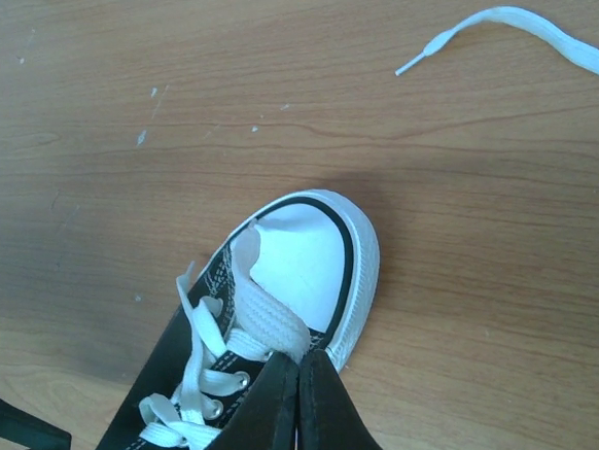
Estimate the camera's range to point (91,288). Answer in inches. 11.4 inches.
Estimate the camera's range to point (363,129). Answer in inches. 9.2 inches.
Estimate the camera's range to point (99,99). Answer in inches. 13.5 inches.
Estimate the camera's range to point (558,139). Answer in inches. 7.5 inches.
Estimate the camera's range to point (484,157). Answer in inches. 8.0 inches.
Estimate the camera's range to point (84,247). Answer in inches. 11.9 inches.
